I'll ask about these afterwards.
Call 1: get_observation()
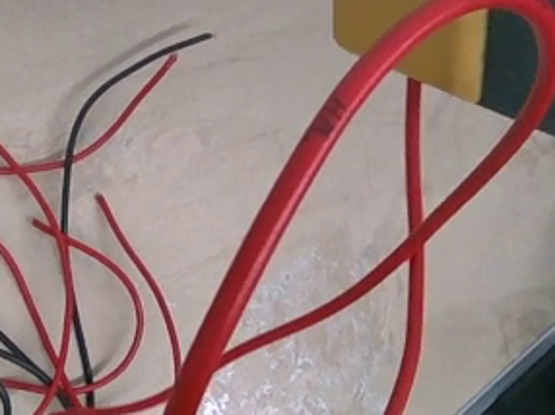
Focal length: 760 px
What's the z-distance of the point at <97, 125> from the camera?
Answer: 36.3cm, roughly.
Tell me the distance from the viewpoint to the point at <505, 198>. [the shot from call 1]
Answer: The point at <505, 198> sits about 51.6cm away.
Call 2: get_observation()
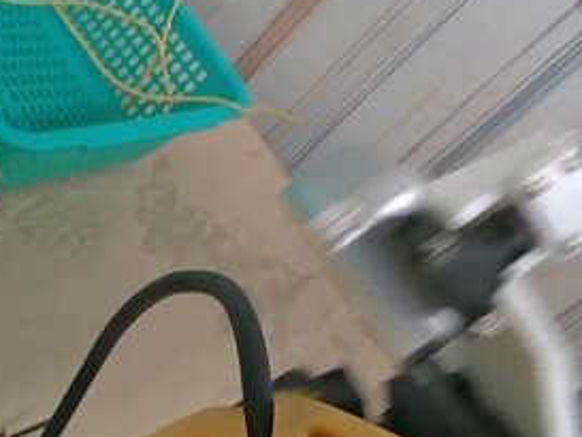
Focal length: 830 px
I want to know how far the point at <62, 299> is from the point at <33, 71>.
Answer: roughly 21.4cm
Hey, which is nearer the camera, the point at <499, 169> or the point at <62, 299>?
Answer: The point at <499, 169> is closer.
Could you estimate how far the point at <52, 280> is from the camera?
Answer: The depth is 55.8cm.
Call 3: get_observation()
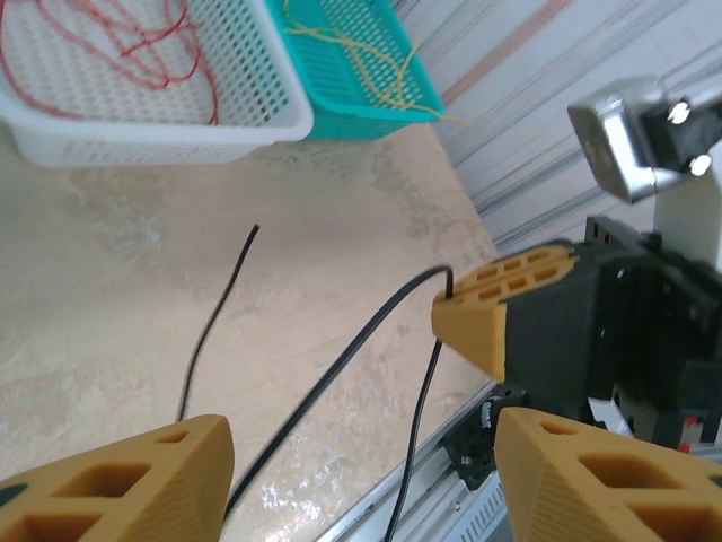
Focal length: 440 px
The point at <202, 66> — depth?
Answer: Around 49.2cm.
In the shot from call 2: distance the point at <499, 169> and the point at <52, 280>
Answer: About 44.2cm, straight-line.
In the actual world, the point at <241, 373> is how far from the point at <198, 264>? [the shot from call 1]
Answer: The distance is about 5.9cm.
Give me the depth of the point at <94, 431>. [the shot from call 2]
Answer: It's 51.3cm away.
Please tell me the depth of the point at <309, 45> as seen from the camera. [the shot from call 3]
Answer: About 66.4cm.
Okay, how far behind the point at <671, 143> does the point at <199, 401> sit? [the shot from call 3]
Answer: Around 21.7cm, I think.
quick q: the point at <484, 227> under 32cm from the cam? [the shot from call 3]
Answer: No
